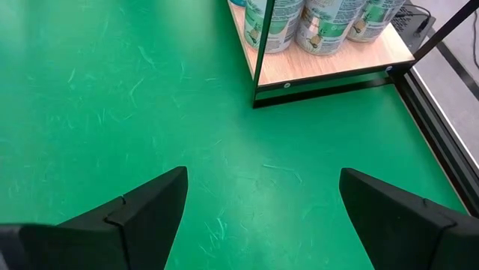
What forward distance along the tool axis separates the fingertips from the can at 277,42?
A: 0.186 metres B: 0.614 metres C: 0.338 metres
A

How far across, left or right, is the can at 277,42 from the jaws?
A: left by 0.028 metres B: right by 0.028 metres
B

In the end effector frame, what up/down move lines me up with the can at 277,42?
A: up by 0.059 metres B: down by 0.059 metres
A

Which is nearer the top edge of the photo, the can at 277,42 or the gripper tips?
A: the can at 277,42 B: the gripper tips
A

